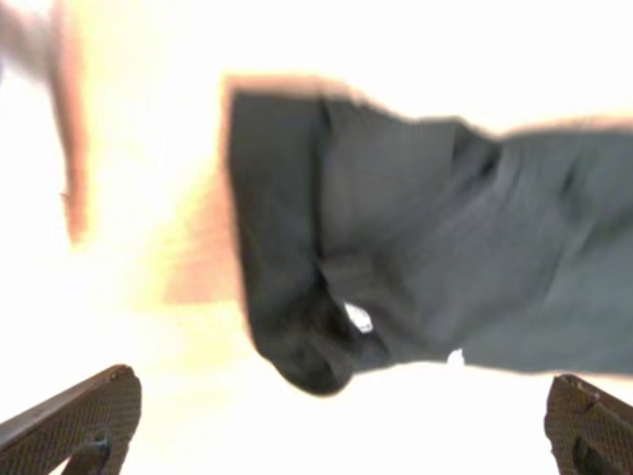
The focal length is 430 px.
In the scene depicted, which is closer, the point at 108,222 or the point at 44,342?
the point at 108,222

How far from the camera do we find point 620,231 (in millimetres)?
304

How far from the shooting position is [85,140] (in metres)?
0.33

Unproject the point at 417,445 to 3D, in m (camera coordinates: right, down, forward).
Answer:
(0.085, 0.173, 0.351)

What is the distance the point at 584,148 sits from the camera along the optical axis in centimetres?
29.6

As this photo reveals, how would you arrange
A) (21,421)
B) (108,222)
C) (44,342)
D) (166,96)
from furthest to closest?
(44,342) → (108,222) → (166,96) → (21,421)

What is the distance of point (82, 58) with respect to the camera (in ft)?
1.03

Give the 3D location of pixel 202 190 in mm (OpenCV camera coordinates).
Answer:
(-84, -35, 325)

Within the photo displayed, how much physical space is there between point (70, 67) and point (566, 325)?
417 mm

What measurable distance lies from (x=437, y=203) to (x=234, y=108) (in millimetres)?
163

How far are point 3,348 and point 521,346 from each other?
41.7cm

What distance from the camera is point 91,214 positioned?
13.20 inches

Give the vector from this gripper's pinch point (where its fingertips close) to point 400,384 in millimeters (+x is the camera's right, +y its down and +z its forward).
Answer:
(62, 85, 246)

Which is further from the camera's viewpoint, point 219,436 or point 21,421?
point 219,436

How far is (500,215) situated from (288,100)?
0.18 meters

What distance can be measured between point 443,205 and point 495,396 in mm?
163

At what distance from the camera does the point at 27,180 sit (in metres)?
0.27

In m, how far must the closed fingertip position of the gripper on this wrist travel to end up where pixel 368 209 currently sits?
0.23

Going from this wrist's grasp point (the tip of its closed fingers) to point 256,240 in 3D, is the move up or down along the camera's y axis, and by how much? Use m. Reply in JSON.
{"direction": "up", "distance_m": 0.031}

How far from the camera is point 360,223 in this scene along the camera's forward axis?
0.32 meters

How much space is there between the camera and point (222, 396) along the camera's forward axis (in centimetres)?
35.5

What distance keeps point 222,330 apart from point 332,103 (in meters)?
0.19

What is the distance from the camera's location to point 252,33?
0.988 feet

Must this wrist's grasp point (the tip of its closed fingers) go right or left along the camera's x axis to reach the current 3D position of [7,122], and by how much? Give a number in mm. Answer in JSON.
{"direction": "left", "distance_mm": 179}

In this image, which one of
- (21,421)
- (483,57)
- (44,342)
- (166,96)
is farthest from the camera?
(44,342)

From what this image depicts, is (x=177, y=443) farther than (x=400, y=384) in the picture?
Yes

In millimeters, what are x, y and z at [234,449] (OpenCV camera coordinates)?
(-69, 179, 365)
